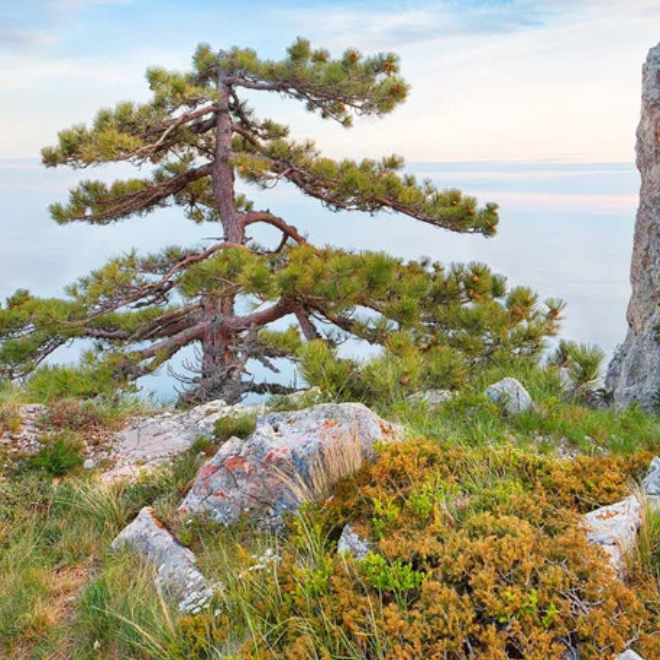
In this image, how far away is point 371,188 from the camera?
1128 cm

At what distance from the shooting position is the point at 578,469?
4372 millimetres

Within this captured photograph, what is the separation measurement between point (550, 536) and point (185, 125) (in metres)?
10.8

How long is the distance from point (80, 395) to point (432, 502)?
610 cm

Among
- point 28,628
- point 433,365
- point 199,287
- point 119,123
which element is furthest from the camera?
point 119,123

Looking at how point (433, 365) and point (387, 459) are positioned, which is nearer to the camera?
point (387, 459)

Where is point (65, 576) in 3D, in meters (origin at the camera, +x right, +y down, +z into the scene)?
(-1.89, 1.78, 4.78)

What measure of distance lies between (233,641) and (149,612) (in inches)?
29.6

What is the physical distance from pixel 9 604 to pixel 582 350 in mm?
6230

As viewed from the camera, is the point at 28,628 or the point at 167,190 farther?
the point at 167,190

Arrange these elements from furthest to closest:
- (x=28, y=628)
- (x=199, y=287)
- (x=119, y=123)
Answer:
(x=119, y=123)
(x=199, y=287)
(x=28, y=628)

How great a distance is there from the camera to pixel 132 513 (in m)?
5.54

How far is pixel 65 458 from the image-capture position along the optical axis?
6.46 m

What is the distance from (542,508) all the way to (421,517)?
0.70m

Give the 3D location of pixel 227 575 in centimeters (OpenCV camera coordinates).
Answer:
(-62, 150, 400)

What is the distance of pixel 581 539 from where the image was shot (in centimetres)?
321

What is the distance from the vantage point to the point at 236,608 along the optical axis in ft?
12.0

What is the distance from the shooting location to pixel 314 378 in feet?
23.3

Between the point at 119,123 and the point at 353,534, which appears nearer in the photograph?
the point at 353,534

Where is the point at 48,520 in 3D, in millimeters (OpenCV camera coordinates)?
(-2345, 1593, 5570)

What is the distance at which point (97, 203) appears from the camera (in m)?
12.1

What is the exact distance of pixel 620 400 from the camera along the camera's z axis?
321 inches

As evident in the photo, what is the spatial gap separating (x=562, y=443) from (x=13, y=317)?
8.13 metres
